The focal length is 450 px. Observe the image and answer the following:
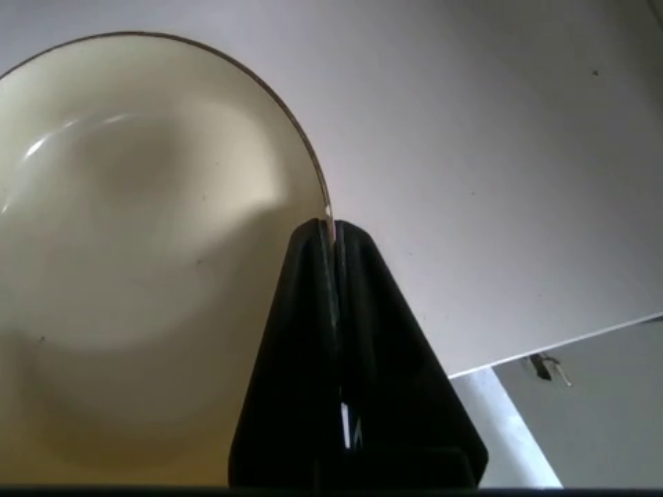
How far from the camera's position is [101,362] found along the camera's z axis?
15.4 cm

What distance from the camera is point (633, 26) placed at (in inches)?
6.94

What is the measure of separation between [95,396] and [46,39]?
0.495 ft

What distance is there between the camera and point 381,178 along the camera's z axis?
0.542ft

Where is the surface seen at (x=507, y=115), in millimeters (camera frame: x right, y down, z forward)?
(64, -49, 171)

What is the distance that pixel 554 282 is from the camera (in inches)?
6.07

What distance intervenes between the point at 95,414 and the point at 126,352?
2.2cm

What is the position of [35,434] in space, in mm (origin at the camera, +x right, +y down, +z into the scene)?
(-97, 61, 142)

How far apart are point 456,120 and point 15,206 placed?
6.57 inches

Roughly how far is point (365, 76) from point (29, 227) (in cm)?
13.9

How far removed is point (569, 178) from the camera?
6.45 inches

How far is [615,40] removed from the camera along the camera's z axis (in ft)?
0.577

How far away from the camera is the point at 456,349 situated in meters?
0.150

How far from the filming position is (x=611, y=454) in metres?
0.293

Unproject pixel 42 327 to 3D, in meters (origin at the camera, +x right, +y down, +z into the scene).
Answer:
(-0.104, 0.029, 0.156)

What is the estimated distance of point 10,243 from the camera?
0.159 meters

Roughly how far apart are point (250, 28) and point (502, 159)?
112mm

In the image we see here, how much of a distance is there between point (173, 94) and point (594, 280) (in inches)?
6.15
